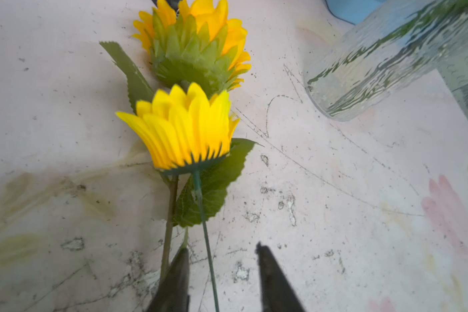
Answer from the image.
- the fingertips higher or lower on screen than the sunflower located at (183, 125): lower
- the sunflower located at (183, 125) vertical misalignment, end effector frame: up by 0.044m
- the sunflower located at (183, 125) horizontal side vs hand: left
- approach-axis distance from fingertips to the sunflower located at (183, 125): 0.031m
